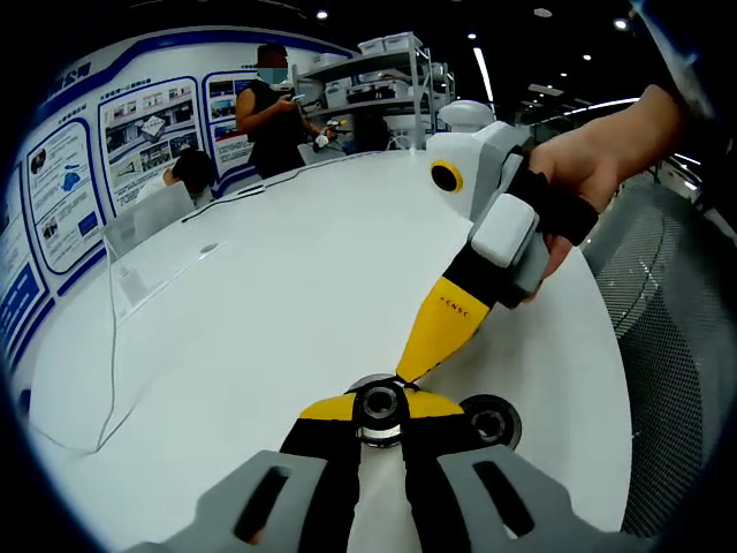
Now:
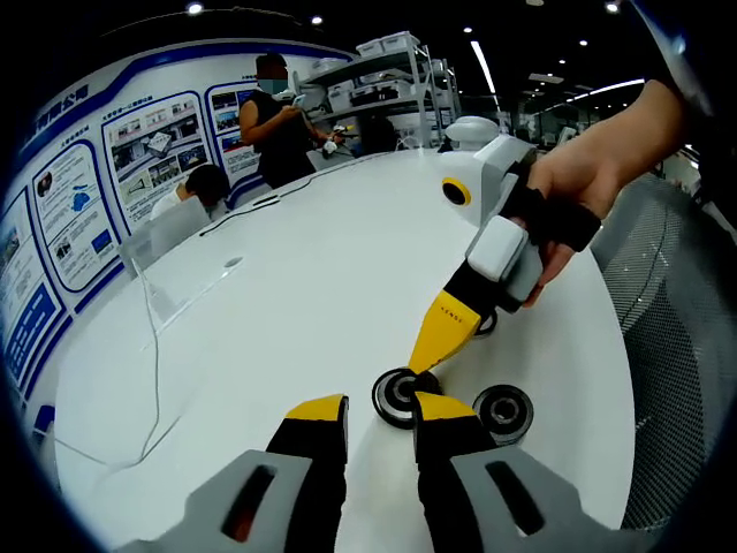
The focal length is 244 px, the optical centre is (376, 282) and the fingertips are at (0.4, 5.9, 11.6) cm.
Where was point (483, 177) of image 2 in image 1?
[481, 159]
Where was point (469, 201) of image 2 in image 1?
[461, 187]
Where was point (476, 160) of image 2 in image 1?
[474, 140]
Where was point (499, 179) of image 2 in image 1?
[500, 160]
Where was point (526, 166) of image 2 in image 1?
[526, 152]
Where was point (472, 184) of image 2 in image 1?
[467, 168]
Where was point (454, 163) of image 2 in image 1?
[449, 144]
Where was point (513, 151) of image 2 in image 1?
[512, 136]
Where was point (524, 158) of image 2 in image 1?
[524, 144]
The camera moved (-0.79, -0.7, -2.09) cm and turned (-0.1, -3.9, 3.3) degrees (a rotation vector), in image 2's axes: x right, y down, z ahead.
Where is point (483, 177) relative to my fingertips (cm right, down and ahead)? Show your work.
Match in image 1: (481, 159)
Lens distortion: too large to triangulate
Depth by eye ≈ 14.5 cm
Right of the camera ≈ 7.3 cm
Down from the camera ≈ -7.2 cm
Offset = (right, down, depth) − fingertips = (7.3, -7.2, 14.5) − (0.4, 5.9, 11.6) = (6.9, -13.1, 2.9) cm
Between the fingers? no
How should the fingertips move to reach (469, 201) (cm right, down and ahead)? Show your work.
Match in image 1: (461, 187)
Lens distortion: small
Corrected for the turn = (461, 187) rotated by (0.1, 3.9, -3.3) degrees = (474, 179)
Shift in y = 179 − 201 = -22 px
Pixels from centre = 179 − 282 = -103 px
Depth = (focal length × move down − pixels from centre × move ahead) / shift = (244 × (-0.7) − (-103) × (-2.09)) / (-22) = (-170.8 − 215.27) / (-22) = -386.07 / (-22) = 17.5 cm
Right of the camera ≈ 7.4 cm
Down from the camera ≈ -6.4 cm
Offset = (right, down, depth) − fingertips = (7.4, -6.4, 17.5) − (0.4, 5.9, 11.6) = (7.0, -12.3, 5.9) cm
Between the fingers? no
